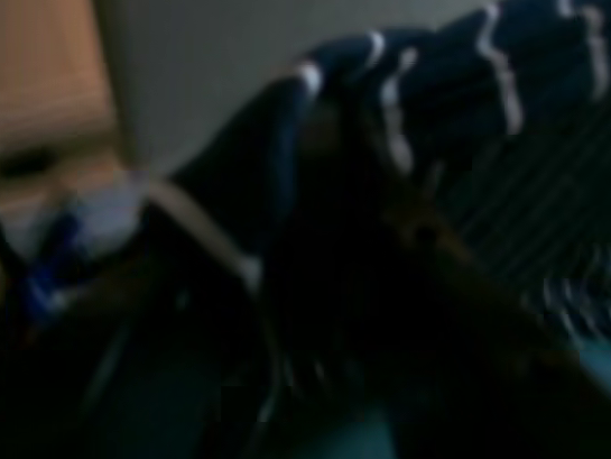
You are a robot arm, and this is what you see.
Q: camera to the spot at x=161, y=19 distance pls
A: about 0.479 meters
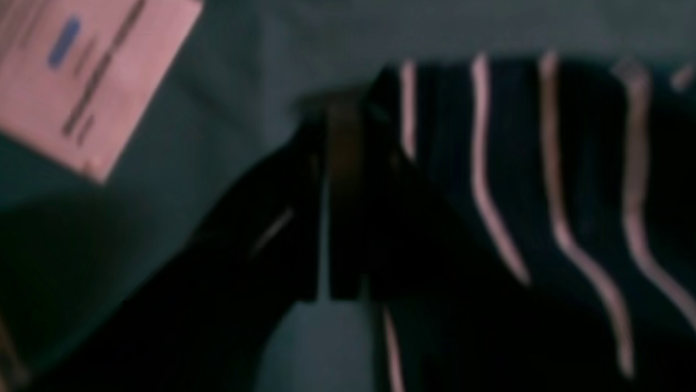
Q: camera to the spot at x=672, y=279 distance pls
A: about 0.163 meters
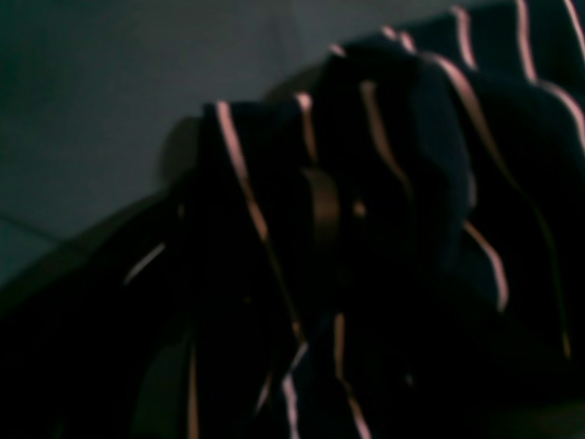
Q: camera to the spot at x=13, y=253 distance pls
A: about 0.097 meters
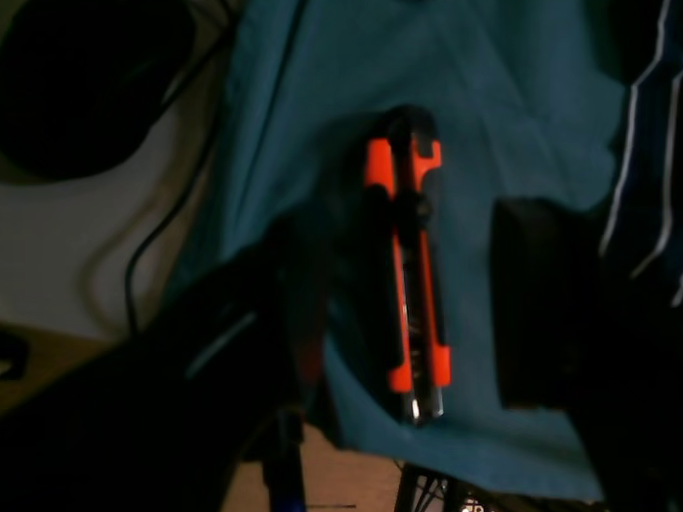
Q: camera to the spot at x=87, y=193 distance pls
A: about 0.255 meters
